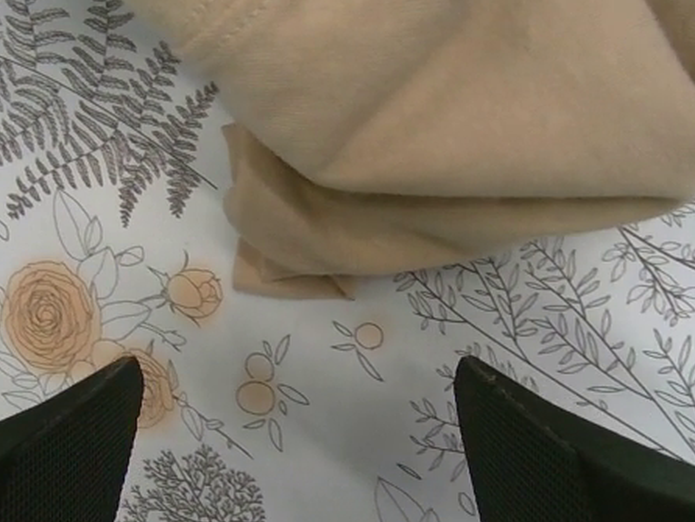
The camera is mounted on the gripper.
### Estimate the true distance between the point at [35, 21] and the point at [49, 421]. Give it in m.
0.16 metres

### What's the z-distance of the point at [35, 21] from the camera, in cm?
20 centimetres

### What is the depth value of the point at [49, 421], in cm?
10 centimetres

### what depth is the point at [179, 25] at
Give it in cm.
11 centimetres

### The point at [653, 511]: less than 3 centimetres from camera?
no

